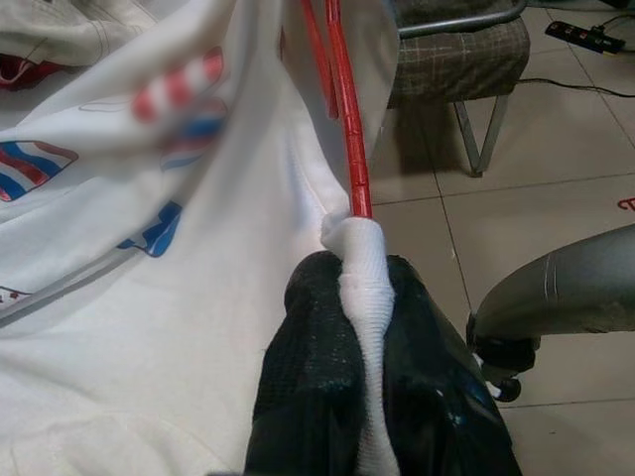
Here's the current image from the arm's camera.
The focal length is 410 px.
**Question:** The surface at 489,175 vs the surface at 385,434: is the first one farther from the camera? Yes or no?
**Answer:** Yes.

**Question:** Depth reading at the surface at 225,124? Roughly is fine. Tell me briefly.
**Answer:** Close to 187 mm.

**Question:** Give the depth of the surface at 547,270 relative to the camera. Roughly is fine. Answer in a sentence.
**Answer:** I'd say 431 mm.

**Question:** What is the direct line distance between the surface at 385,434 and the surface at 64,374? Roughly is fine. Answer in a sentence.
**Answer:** My estimate is 174 mm.

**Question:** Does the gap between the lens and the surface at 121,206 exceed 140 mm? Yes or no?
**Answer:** Yes.

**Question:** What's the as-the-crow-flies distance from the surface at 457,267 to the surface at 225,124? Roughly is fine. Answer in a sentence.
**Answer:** They're about 909 mm apart.

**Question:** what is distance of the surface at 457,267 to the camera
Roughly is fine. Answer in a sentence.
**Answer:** I'd estimate 1002 mm.

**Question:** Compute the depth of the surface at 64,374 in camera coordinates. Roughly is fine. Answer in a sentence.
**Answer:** I'd say 179 mm.

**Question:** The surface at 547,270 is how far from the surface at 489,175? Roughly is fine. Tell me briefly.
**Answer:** Best guess: 760 mm.

